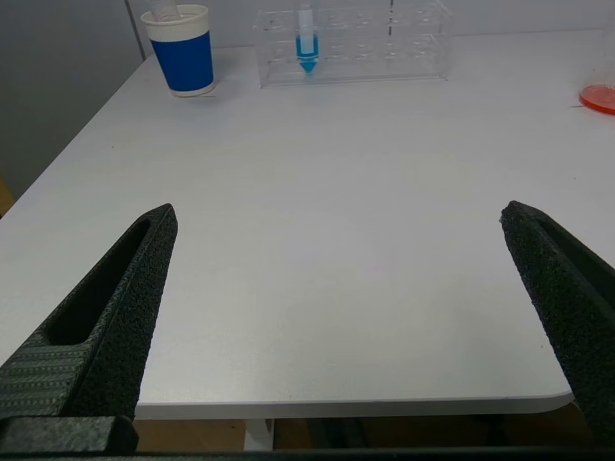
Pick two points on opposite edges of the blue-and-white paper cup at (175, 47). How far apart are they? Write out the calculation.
Real span ≈ 6.6 cm
Endpoints: (153, 49), (210, 44)
Span in pixels = √((210 - 153)² + (49 - 44)²) = 57 px
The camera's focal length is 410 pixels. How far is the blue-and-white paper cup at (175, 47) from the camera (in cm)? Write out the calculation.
Depth = focal length × real span / span in pixels = 410 × 6.6 / 57 = 47.5 cm
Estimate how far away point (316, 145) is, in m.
0.416
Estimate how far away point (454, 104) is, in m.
0.470
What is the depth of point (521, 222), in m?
0.114
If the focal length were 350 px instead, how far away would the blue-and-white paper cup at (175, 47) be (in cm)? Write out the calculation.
Depth = focal length × real span / span in pixels = 350 × 6.6 / 57 = 40.5 cm
